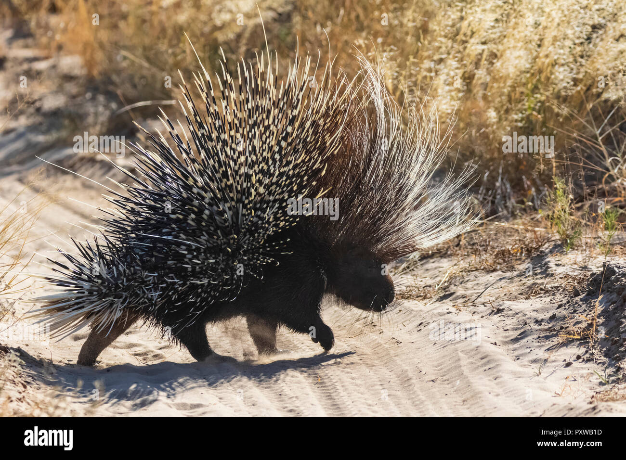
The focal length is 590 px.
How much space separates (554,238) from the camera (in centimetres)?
498

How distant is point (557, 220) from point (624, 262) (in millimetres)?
864

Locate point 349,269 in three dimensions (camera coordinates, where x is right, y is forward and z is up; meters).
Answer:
(0.26, 4.18, -0.28)

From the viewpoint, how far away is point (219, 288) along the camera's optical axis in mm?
3850

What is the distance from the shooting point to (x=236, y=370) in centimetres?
396

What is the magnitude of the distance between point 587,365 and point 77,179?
714 cm

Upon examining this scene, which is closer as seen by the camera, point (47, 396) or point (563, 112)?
point (47, 396)

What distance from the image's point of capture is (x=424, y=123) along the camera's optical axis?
4184 millimetres

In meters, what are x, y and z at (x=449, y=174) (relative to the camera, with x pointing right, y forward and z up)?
(1.24, 5.33, 0.50)

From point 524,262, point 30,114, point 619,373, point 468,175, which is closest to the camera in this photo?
point 619,373

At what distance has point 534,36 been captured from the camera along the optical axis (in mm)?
5926

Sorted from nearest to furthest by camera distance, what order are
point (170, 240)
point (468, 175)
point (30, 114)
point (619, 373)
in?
point (619, 373) → point (170, 240) → point (468, 175) → point (30, 114)

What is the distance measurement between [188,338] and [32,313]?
129 centimetres

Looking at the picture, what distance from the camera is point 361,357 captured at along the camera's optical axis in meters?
4.17

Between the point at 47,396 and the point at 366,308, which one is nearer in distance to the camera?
the point at 47,396

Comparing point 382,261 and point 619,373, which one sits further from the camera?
point 382,261

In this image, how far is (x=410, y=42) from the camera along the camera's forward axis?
6.61 meters

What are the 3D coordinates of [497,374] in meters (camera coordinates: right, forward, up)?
(1.07, 3.41, -0.84)

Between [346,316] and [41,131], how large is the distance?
7126 millimetres

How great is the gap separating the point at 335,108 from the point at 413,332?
1.79 metres

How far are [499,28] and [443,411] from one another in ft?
14.7

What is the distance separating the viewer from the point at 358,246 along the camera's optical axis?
4133 millimetres

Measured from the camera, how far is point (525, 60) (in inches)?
236
